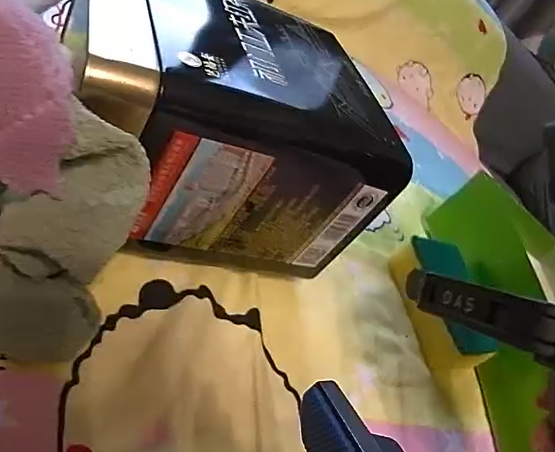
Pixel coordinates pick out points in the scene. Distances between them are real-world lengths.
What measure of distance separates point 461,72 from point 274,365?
0.656 meters

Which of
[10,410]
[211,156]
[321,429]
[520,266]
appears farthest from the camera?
[520,266]

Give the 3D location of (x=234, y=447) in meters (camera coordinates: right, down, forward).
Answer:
(-0.014, 0.087, 0.182)

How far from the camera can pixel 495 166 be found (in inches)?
35.71

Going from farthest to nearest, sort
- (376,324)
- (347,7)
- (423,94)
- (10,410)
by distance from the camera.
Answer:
(423,94)
(347,7)
(376,324)
(10,410)

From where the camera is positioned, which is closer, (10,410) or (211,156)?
(10,410)

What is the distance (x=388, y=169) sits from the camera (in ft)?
0.670

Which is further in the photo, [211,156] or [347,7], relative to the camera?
[347,7]

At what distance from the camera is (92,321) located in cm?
15.6

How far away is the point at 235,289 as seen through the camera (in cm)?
23.4

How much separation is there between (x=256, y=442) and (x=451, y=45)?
2.224 feet

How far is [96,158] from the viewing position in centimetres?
13.7

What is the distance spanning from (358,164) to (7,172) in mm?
130

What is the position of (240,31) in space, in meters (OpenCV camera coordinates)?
(-0.012, -0.083, 0.201)

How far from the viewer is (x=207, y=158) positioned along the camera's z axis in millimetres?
171

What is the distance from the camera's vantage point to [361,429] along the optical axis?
95mm

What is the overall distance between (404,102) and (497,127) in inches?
12.93

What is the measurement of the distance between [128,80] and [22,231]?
0.184 ft

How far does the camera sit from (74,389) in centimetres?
15.6

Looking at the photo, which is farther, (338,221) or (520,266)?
(520,266)

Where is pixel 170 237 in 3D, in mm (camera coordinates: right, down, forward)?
(-44, 5, 200)

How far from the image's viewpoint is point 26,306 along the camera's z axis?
14.0 centimetres

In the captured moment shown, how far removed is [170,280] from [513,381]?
24.6 cm
